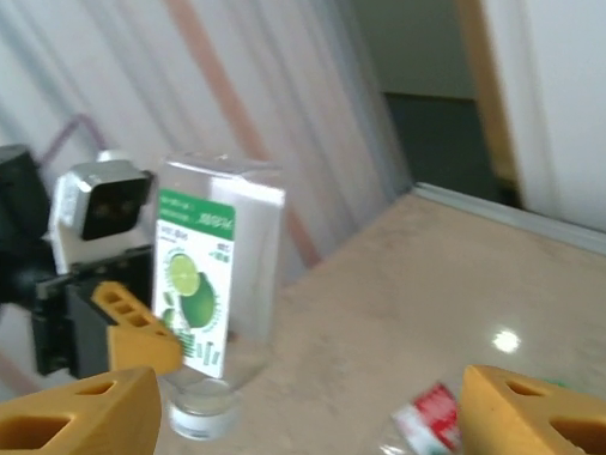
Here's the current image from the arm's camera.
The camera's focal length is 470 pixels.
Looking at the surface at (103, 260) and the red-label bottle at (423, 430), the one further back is the red-label bottle at (423, 430).
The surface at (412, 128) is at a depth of 301.7 centimetres.
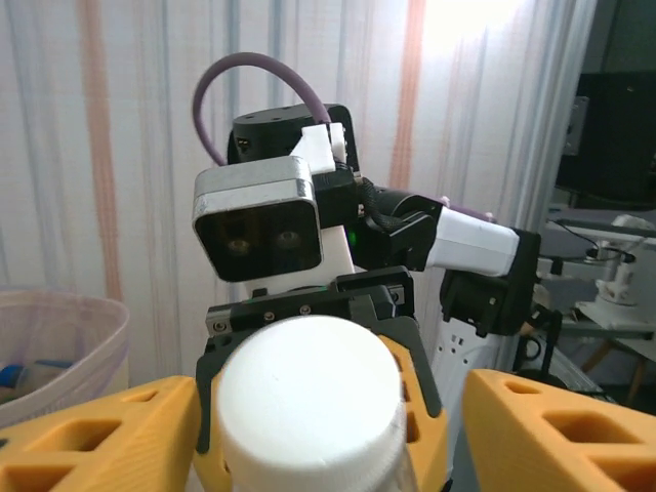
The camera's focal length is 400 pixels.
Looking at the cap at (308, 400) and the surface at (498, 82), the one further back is the surface at (498, 82).
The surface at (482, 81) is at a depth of 67.4 centimetres.
